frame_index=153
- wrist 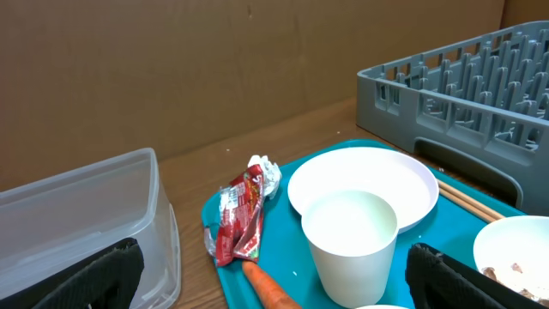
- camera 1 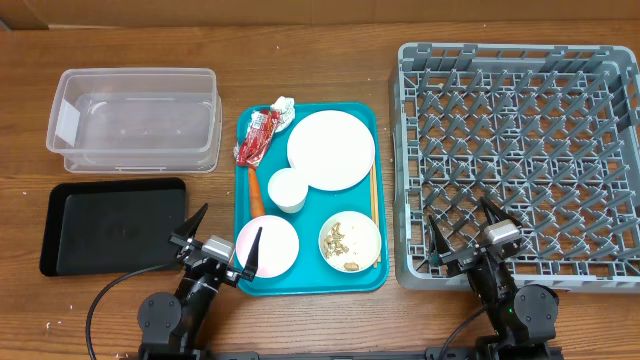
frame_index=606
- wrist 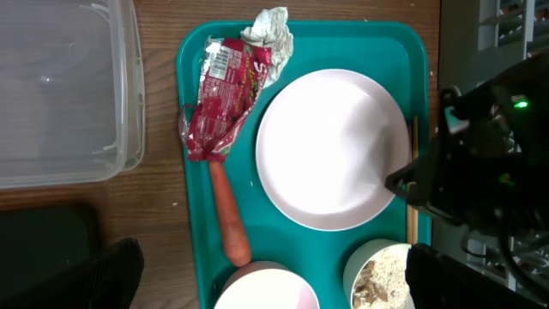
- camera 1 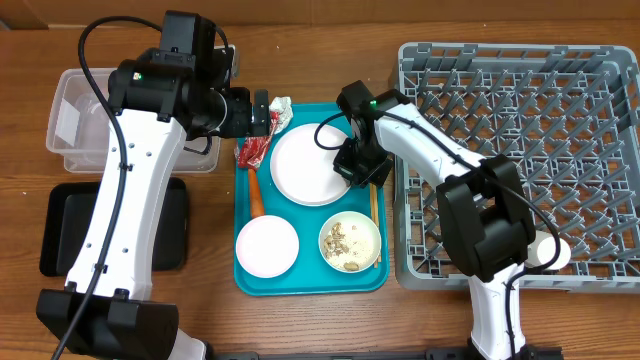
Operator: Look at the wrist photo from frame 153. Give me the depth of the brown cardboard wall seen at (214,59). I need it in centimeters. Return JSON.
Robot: {"estimate_cm": 57.2}
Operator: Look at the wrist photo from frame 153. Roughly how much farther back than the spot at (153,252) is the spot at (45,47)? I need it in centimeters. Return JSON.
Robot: {"estimate_cm": 20.7}
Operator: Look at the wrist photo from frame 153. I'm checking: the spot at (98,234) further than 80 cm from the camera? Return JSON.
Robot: {"estimate": false}
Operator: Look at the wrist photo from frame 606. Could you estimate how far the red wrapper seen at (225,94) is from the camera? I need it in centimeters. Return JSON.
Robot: {"estimate_cm": 29.5}
